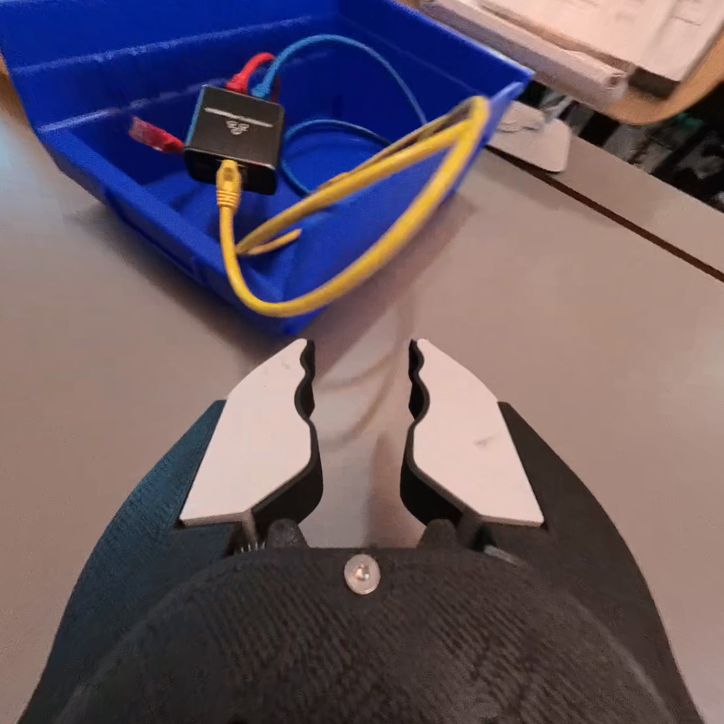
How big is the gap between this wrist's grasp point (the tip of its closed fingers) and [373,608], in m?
0.108

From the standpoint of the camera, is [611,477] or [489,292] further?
[489,292]

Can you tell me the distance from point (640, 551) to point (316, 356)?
238mm

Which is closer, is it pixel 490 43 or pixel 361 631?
pixel 361 631

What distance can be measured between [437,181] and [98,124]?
241mm

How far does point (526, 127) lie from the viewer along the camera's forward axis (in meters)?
0.431

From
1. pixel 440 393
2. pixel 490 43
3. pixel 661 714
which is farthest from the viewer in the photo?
pixel 490 43

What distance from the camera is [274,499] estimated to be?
6.5cm

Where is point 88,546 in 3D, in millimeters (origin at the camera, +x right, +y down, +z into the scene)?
(-127, 86, 141)

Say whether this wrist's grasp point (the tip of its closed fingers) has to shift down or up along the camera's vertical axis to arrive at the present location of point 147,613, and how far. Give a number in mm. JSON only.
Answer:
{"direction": "down", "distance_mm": 48}

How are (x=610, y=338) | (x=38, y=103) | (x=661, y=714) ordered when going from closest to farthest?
(x=661, y=714)
(x=38, y=103)
(x=610, y=338)

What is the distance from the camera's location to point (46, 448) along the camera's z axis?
0.156 meters

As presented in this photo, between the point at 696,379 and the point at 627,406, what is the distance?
9.1cm

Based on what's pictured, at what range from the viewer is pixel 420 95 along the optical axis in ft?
0.980

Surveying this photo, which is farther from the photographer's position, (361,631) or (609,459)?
(609,459)

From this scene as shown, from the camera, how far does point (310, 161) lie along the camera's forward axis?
0.302 metres

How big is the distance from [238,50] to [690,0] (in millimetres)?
374

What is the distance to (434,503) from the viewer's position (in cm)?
6.9

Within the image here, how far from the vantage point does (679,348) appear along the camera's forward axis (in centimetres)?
28.1

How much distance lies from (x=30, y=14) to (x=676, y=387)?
1.630 ft

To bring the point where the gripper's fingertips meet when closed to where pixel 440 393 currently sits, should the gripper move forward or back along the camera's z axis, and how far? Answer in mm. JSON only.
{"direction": "back", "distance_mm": 49}

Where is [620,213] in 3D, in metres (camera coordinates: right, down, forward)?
(0.322, -0.184, 0.377)

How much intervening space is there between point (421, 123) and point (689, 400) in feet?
1.145

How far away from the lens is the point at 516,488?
0.068m

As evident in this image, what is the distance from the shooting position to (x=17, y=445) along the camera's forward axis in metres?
0.154

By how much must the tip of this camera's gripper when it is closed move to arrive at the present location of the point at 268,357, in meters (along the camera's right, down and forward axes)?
(-0.063, 0.005, 0.058)

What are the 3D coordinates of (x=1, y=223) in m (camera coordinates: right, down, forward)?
(-0.251, -0.096, 0.211)
